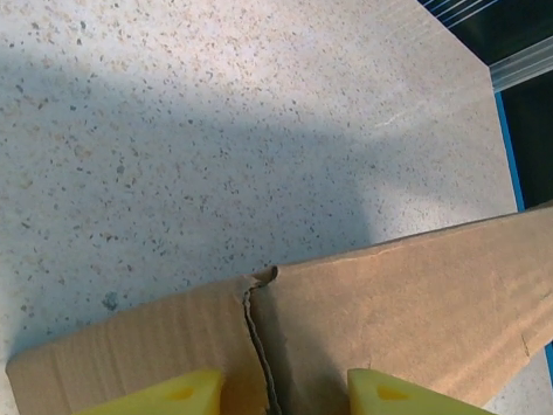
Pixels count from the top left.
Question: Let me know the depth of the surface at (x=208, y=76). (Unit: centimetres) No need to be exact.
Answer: 31 cm

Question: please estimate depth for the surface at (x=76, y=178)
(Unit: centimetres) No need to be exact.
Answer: 23 cm

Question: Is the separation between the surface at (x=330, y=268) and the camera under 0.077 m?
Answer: nope

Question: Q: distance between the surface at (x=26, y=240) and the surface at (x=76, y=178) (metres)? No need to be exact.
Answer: 0.04 m

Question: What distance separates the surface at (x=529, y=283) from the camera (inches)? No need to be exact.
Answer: 7 in

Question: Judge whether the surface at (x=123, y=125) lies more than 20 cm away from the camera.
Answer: yep

